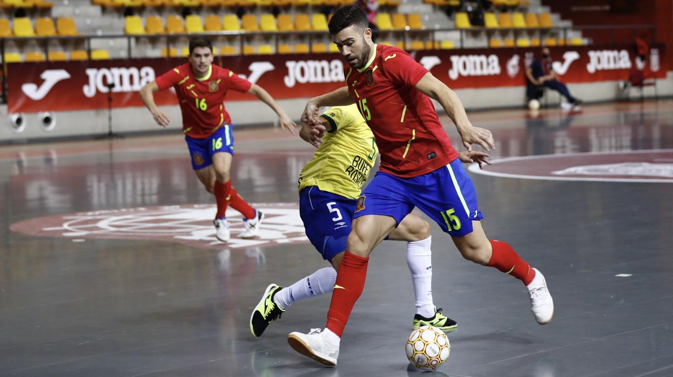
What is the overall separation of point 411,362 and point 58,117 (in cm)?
2054

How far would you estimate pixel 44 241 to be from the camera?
1071 centimetres

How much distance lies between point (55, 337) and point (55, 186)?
922cm

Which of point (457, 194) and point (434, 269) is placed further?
point (434, 269)

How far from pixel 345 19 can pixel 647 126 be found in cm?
1872

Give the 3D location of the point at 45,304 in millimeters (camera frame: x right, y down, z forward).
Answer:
(-2117, 847, 7633)

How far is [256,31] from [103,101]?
526 cm

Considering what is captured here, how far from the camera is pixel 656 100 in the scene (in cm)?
3556

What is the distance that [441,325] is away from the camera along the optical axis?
6449 mm

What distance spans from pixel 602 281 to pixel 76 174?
11.3 m

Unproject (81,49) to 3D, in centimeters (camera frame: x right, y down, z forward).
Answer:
(-638, -349, 2630)

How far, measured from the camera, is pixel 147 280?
28.0 ft

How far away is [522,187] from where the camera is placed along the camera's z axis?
45.0 feet

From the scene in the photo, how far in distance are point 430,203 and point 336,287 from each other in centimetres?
75

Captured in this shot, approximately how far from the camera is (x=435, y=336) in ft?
18.5

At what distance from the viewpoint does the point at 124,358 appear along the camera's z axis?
6.03 meters

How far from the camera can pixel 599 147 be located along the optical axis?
18875mm

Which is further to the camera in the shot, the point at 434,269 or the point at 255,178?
the point at 255,178

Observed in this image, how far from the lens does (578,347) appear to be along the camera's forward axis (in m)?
5.93

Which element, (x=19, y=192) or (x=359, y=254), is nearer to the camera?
(x=359, y=254)

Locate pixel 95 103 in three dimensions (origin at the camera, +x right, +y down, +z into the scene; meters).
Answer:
(-5.78, -2.04, 25.20)

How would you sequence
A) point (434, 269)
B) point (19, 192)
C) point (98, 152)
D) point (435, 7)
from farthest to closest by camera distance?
point (435, 7), point (98, 152), point (19, 192), point (434, 269)

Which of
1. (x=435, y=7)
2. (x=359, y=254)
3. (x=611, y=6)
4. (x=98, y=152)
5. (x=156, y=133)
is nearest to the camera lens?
(x=359, y=254)
